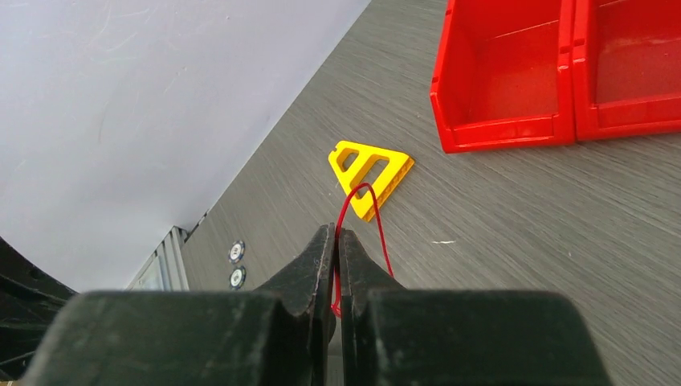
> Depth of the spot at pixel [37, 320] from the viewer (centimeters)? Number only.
22.4
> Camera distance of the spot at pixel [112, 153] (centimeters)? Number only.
62.7
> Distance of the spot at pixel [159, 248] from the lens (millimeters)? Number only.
773
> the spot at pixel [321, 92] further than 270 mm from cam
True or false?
True.
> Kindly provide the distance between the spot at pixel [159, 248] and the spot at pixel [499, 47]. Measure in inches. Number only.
29.9
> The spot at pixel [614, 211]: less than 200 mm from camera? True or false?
False.
